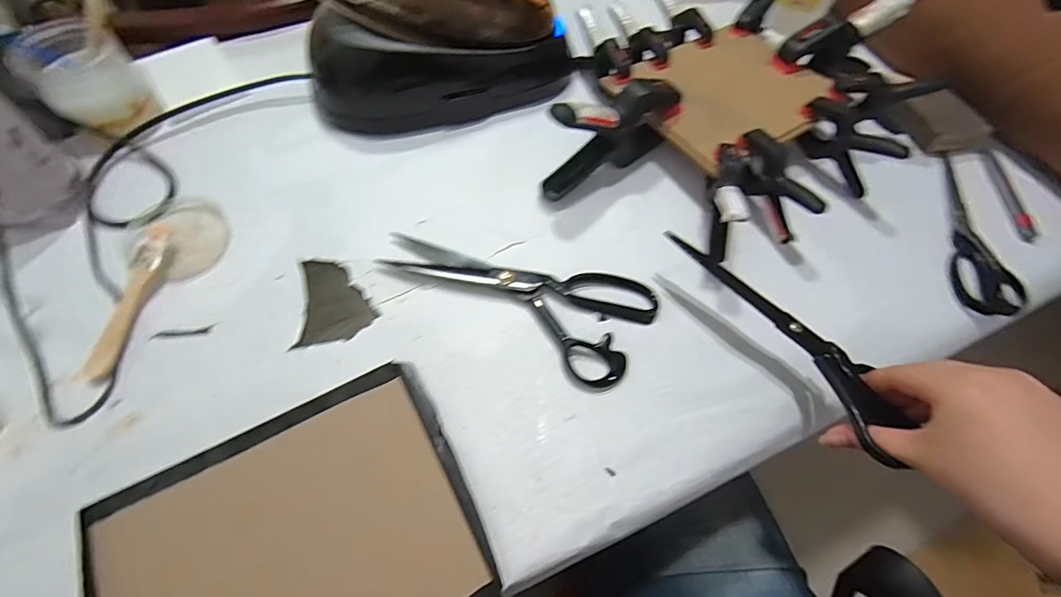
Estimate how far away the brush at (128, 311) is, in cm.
38.9
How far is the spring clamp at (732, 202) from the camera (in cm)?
44.0
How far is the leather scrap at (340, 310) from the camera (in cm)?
42.2
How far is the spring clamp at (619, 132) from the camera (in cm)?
46.3
